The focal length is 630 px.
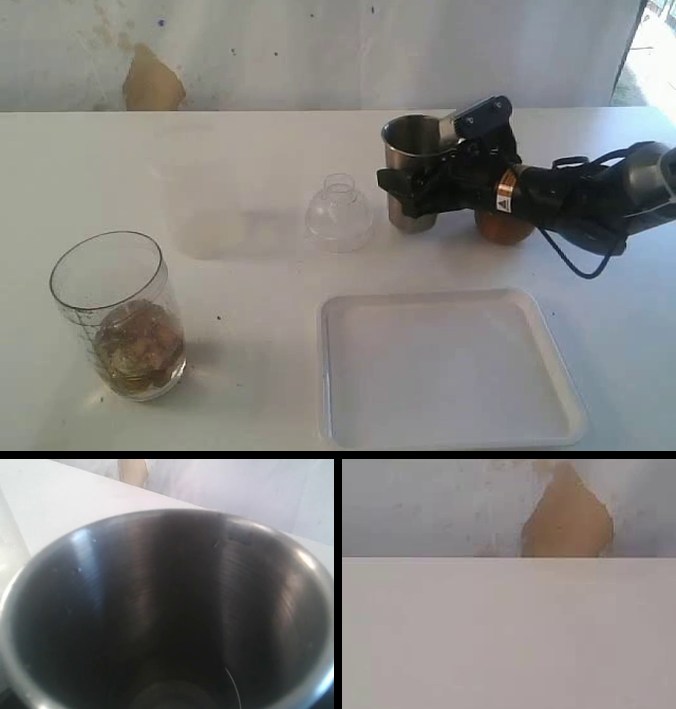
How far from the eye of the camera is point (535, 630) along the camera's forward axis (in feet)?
1.815

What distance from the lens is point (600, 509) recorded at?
2.299 ft

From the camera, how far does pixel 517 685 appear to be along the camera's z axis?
47.9 cm

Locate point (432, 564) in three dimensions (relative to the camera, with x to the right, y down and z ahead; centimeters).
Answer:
(-8.4, -2.1, 68.9)

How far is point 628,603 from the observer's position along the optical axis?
0.597m

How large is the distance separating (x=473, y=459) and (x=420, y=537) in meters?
0.117

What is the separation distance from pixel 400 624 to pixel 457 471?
202 millimetres

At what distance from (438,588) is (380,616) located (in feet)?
0.242

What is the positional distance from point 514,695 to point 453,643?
0.092 metres

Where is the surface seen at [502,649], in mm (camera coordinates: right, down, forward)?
(-6, 55, 526)

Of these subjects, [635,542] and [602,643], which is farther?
[635,542]

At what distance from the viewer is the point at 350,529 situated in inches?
28.84

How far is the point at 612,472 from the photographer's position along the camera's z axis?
26.70 inches

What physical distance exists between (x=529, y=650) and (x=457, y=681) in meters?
0.071

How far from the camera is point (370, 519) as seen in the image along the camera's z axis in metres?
0.724

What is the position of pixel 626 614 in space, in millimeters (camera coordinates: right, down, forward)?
(110, 28, 579)

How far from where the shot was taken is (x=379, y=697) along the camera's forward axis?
1.542 feet

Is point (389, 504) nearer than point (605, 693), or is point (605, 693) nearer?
point (605, 693)

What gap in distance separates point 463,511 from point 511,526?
5.6cm

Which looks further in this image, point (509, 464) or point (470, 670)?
point (509, 464)

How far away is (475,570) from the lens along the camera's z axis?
0.671 m
